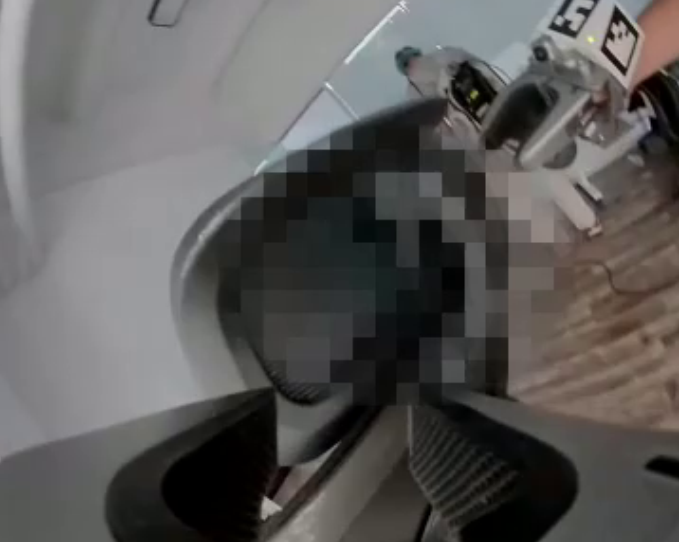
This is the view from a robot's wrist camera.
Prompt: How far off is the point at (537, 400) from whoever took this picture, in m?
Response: 1.008 metres.

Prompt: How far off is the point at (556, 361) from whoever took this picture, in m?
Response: 1.087 metres.

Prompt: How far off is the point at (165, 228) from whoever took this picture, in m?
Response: 2.092 metres.

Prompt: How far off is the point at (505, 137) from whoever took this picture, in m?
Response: 0.269 metres.

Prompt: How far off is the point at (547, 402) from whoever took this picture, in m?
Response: 0.965 metres.

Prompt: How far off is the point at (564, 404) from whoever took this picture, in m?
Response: 0.895 metres.

